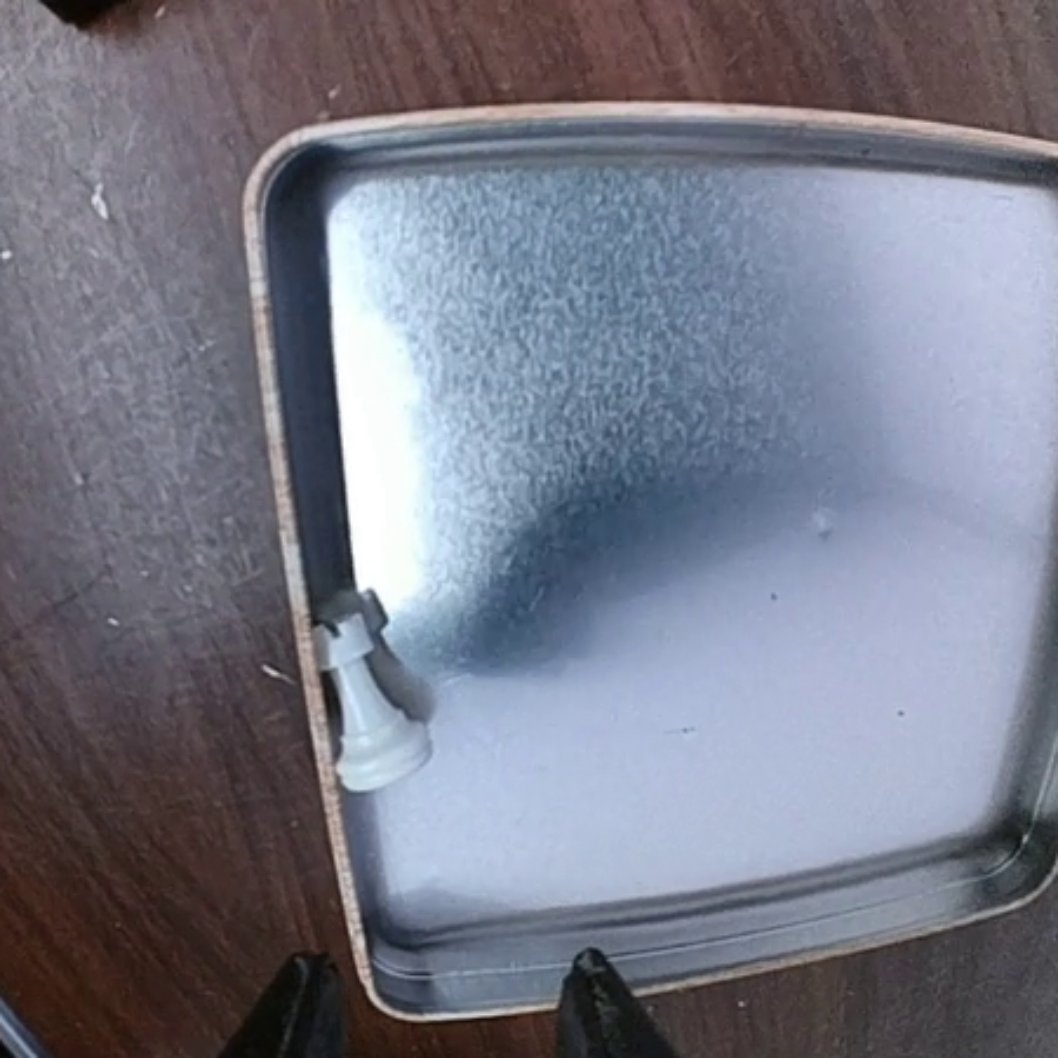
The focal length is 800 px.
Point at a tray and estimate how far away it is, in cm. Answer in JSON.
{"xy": [718, 433], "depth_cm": 12.8}
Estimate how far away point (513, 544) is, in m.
0.135
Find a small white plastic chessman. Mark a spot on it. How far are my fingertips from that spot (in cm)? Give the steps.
Where the fingertips would meet: at (447, 985), depth ≈ 9.2 cm
Small white plastic chessman: at (384, 746), depth ≈ 13.0 cm
Forward = object depth − fingertip depth = 13.0 − 9.2 = 3.8 cm
Right of the fingertips ≈ -1.0 cm
Down from the fingertips ≈ -2.3 cm
Straight-line distance = √(forward² + right² + down²) = √(3.8² + (-1.0)² + (-2.3)²) = 4.6 cm
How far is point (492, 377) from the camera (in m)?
0.126
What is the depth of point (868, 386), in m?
0.125
